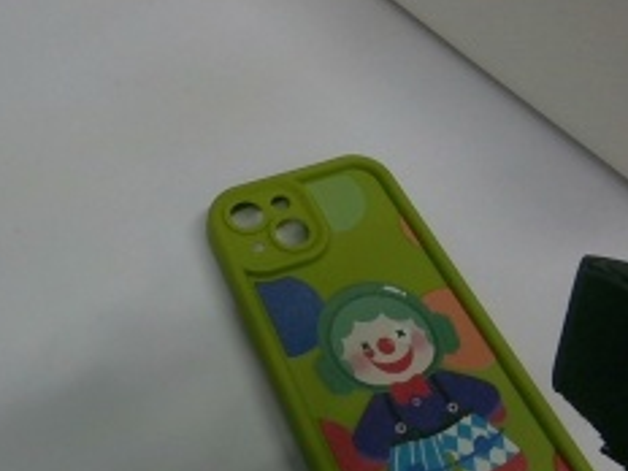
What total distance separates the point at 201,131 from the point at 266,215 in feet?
0.201

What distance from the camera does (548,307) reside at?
8.92 inches

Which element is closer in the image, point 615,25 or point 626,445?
point 626,445

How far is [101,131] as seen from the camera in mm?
249

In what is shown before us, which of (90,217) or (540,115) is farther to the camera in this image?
(540,115)

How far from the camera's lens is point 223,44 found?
0.951ft

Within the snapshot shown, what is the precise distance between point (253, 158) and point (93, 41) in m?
0.110

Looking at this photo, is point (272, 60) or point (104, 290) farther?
point (272, 60)

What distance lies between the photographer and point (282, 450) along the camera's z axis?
7.25 inches

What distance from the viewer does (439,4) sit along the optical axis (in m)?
0.290

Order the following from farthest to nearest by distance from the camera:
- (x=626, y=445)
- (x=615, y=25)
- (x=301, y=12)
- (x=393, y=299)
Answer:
(x=301, y=12) > (x=615, y=25) > (x=393, y=299) > (x=626, y=445)

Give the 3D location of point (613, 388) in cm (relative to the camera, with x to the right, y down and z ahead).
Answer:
(4.0, 2.1, 8.8)

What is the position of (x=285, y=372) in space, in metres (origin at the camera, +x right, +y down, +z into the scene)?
(-0.010, 0.043, 0.186)

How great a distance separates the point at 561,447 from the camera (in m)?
0.185

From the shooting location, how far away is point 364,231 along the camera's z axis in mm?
223

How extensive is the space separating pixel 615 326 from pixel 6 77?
0.887 ft

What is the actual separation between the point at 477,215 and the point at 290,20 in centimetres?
14.0

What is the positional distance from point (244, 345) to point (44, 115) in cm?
14.3

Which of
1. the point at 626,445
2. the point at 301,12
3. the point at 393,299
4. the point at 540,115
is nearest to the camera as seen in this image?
the point at 626,445

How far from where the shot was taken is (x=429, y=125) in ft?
0.890

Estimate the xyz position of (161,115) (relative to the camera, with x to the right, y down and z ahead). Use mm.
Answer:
(-69, -54, 258)

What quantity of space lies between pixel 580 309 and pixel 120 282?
0.160 metres

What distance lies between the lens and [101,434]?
0.583 feet
